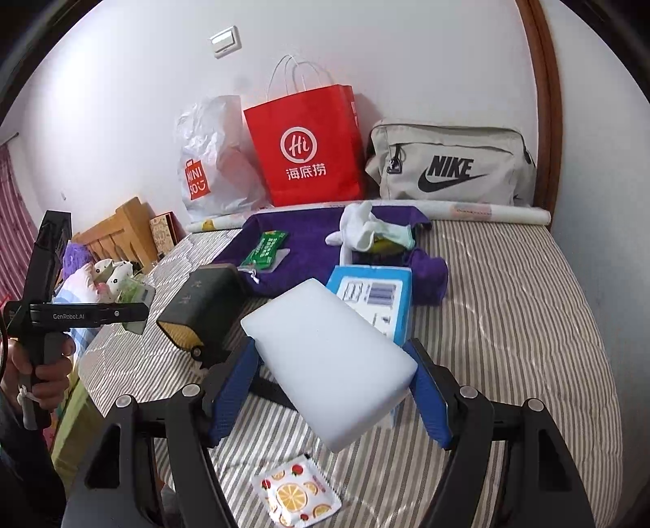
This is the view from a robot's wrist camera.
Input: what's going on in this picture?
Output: a gripper is holding a white block over a striped cloth surface with bags, a purple cloth, a blue and white box and small packets on it, while a hand holds another black device at the left.
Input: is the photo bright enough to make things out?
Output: yes, it's well lit and most things are easy to see.
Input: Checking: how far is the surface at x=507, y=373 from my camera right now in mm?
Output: 196 mm
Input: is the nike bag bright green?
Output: no, it's a light grey or beige.
